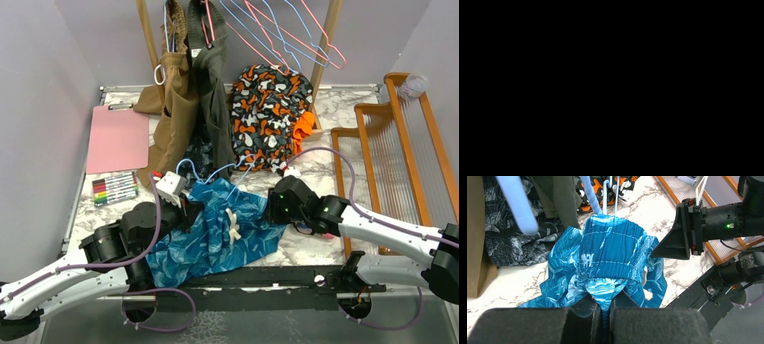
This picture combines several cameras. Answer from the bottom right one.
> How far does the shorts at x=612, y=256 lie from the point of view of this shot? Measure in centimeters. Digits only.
9.5
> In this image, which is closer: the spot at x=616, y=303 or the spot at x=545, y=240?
spot at x=616, y=303
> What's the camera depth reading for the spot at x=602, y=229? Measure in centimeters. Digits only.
9.6
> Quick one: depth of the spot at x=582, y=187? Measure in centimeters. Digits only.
37.0
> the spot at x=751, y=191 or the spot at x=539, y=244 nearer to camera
spot at x=751, y=191
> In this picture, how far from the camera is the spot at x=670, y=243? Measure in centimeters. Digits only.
29.5
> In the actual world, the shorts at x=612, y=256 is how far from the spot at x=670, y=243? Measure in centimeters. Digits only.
23.0
